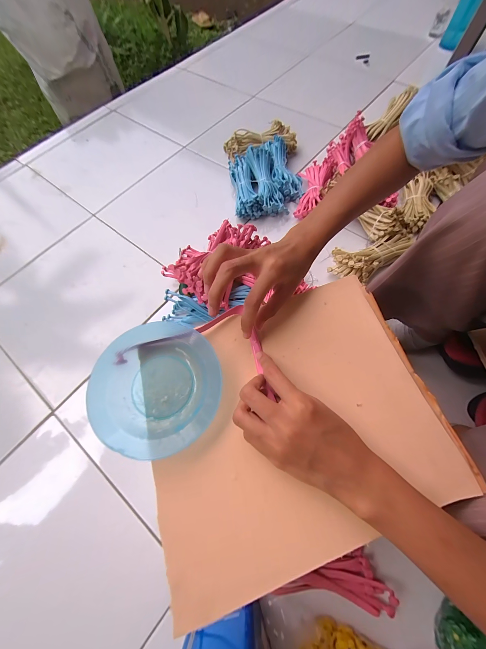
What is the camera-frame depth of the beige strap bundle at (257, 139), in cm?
74.5
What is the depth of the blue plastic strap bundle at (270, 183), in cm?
67.4
